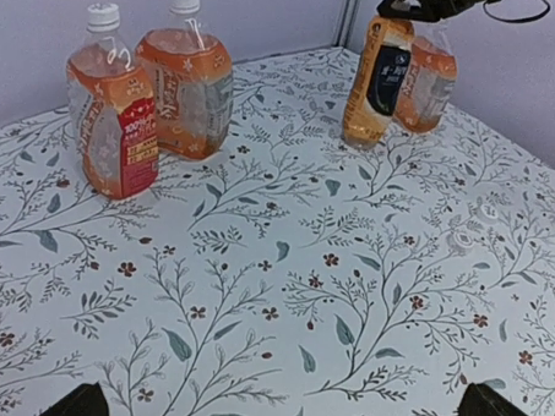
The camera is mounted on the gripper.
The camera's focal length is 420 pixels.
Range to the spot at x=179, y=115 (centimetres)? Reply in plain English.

The camera is separated from the spot at x=179, y=115 by 45.4 centimetres.

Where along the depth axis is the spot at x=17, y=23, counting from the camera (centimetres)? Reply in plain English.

Looking through the camera, the spot at x=17, y=23 is about 44.8 centimetres away.

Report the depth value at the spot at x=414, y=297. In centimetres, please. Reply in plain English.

The range from the camera to the spot at x=414, y=297 is 39.2 centimetres.

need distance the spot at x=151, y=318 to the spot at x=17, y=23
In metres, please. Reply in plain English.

In the real scene, the spot at x=151, y=318 and the spot at x=17, y=23 are separated by 0.433 metres, point to point.

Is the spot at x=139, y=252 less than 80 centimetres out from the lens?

Yep

